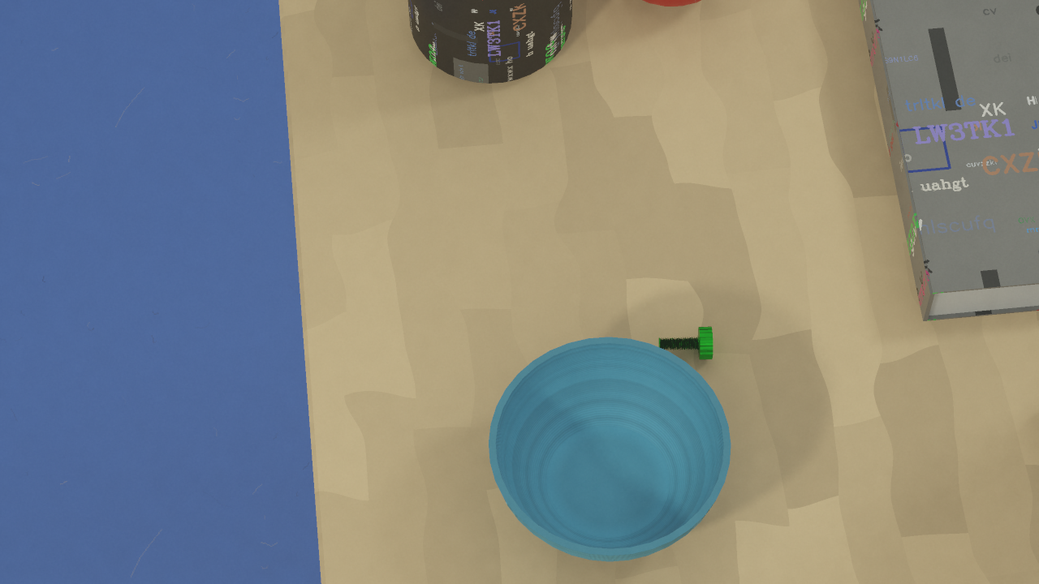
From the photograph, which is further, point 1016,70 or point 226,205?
point 226,205

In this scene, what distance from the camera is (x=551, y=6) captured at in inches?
45.29

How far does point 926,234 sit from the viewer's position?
1.12m

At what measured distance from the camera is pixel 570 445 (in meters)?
1.09

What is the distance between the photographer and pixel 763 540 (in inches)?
42.32

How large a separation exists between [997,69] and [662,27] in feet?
0.52

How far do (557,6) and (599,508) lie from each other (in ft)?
0.77

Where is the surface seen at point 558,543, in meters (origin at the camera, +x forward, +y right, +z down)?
(1.031, 0.016, 0.102)

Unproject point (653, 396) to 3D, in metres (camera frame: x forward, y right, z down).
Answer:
(1.089, 0.058, 0.045)

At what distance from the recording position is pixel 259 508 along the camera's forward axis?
179.1 centimetres

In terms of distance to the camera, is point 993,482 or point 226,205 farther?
point 226,205

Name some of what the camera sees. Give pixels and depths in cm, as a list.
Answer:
- bowl [610,448]: 109.2 cm

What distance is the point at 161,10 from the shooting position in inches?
78.81

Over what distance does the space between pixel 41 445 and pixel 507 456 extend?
0.82 m

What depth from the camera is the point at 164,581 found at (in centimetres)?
176.5

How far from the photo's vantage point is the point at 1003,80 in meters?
1.16

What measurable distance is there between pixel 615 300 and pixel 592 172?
68mm

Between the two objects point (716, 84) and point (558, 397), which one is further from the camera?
point (716, 84)
